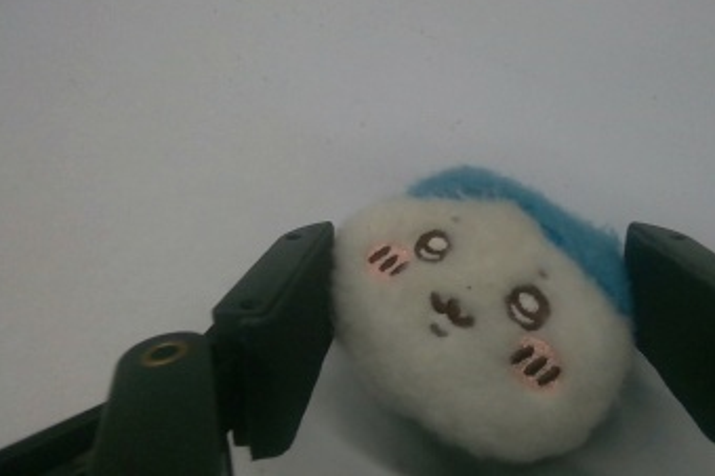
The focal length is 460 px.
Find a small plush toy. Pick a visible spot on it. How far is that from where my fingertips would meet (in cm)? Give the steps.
Where the fingertips would meet: at (464, 258), depth ≈ 11.2 cm
Small plush toy: at (484, 335), depth ≈ 7.4 cm
Ahead = object depth - fingertip depth = 7.4 - 11.2 = -3.8 cm
Right of the fingertips ≈ 0.0 cm
Down from the fingertips ≈ 1.0 cm
Straight-line distance = √(ahead² + right² + down²) = √((-3.8)² + 0.0² + 1.0²) = 3.9 cm
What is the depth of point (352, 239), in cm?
8.9
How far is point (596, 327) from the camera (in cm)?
7.7
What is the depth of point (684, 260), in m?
0.076
